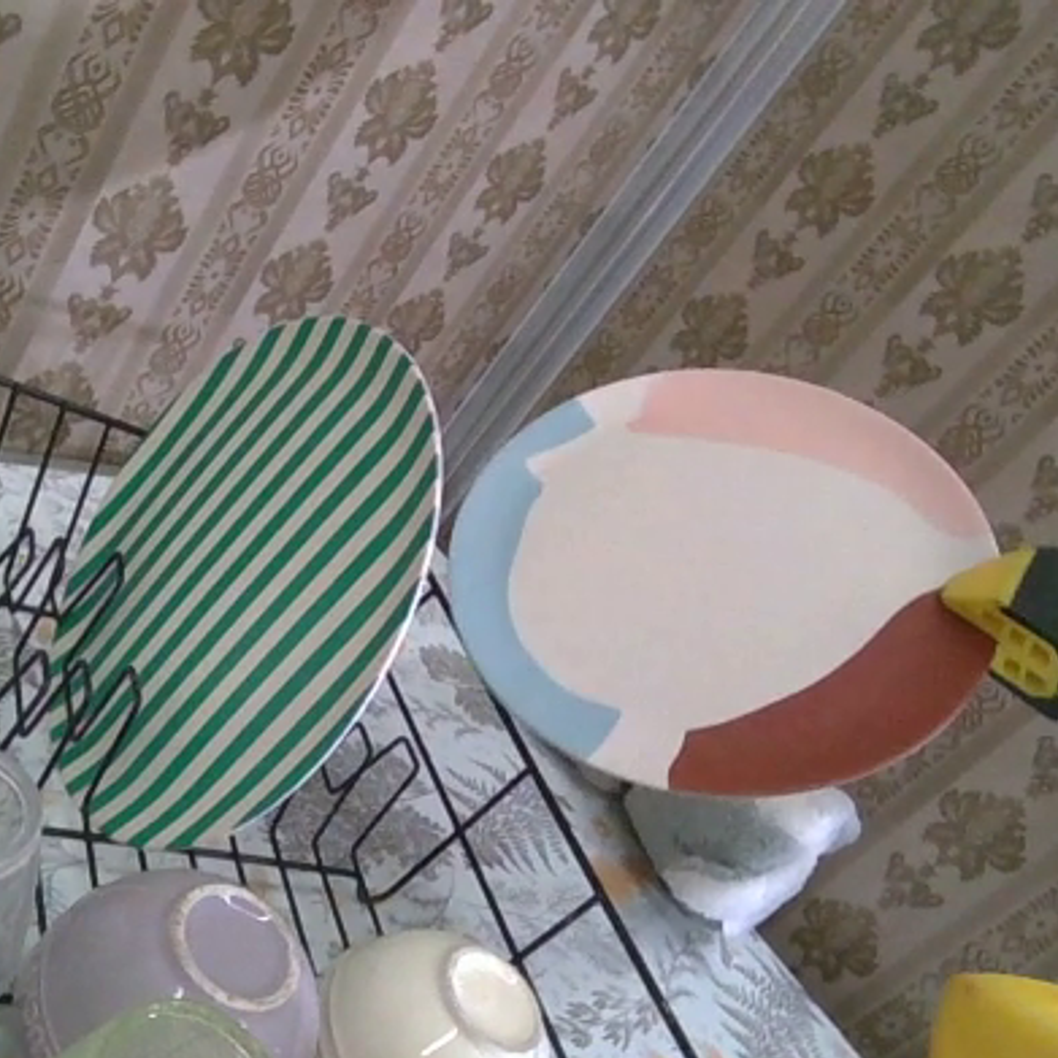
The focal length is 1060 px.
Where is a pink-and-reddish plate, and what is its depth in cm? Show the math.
Location: (704, 561)
Edge pixels: (453, 583), (943, 583)
Span in the image = 943 - 453 = 490 px
Physical span ≈ 22.5 cm
Distance = focal length · physical span / span in the image = 1060 · 22.5 / 490 = 48.7 cm
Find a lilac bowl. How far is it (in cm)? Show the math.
Location: (158, 934)
Edge pixels: (29, 958), (316, 996)
Span in the image = √((316 - 29)² + (996 - 958)²) = 290 px
Physical span ≈ 10.2 cm
Distance = focal length · physical span / span in the image = 1060 · 10.2 / 290 = 37.3 cm
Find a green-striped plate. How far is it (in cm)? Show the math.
Location: (271, 520)
Edge pixels: (118, 839), (373, 330)
Span in the image = √((373 - 118)² + (839 - 330)²) = 569 px
Physical span ≈ 24.4 cm
Distance = focal length · physical span / span in the image = 1060 · 24.4 / 569 = 45.5 cm
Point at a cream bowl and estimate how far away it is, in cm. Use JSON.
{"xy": [428, 1007], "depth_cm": 41.5}
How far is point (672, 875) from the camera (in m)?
0.707
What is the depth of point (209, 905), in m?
0.376
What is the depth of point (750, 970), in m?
0.752
